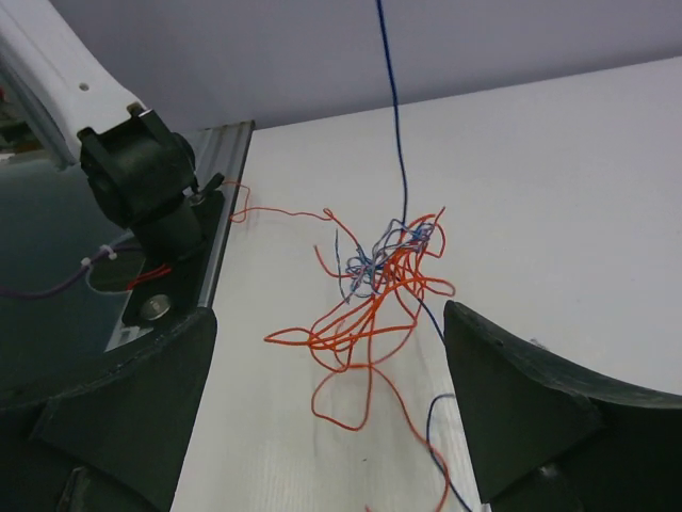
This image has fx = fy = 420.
How far away does point <272, 147> sit from the point where this was shot (inches)? Round it.
=> 24 inches
I want to know how far point <359, 186> is from the camera. Give it in inches. Round it.
=> 20 inches
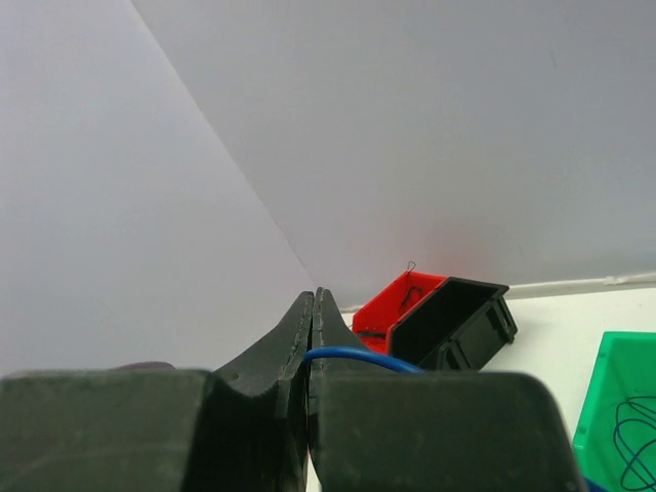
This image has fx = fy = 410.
How far away does point <177, 111> sit from the point where this was shot (inches)? Round it.
=> 34 inches
I want to know how far point <330, 167> is from the camera. Give it in inches. Round it.
=> 31 inches
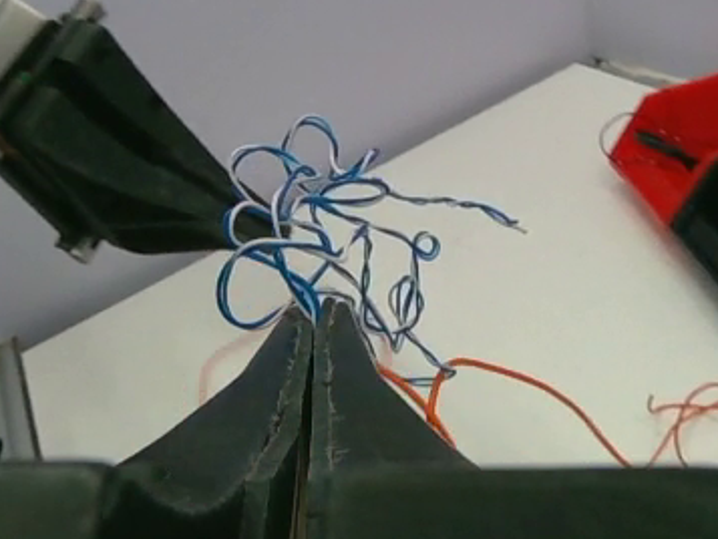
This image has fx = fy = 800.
How far away does point <383, 393> sit from the point where this was shot (inches)? Round it.
=> 4 inches
I want to know how far point <523, 214> is from the camera. Give it in inches. Round it.
=> 29 inches
